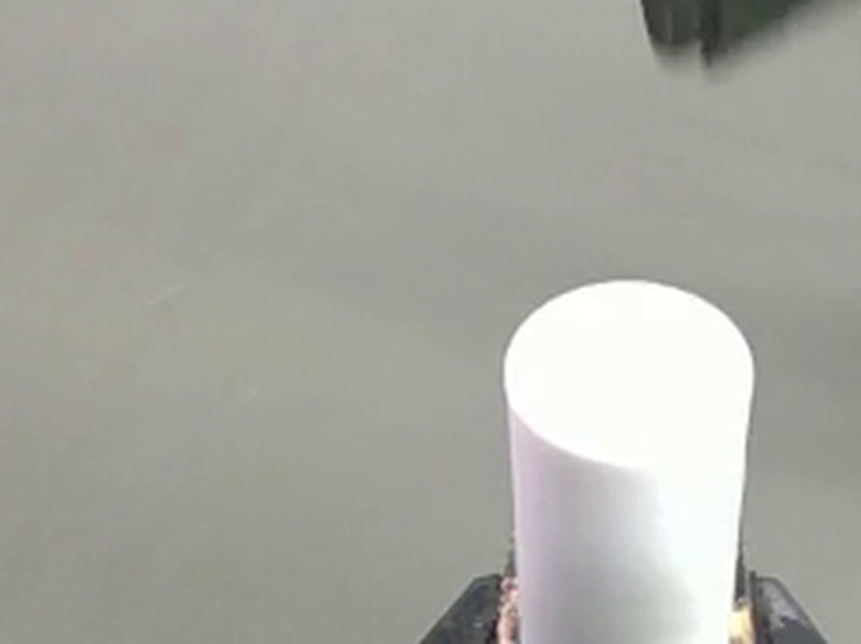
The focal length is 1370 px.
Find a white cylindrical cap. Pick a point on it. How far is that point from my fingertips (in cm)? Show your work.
Where the fingertips would meet: at (628, 612), depth ≈ 14.9 cm
White cylindrical cap: at (628, 379), depth ≈ 8.2 cm
Forward = object depth − fingertip depth = 8.2 − 14.9 = -6.7 cm
Right of the fingertips ≈ 0.0 cm
Down from the fingertips ≈ -2.3 cm
Total distance = √(forward² + right² + down²) = √((-6.7)² + 0.0² + (-2.3)²) = 7.1 cm
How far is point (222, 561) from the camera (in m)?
0.45
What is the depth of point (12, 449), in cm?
45.1
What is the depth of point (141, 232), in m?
0.52
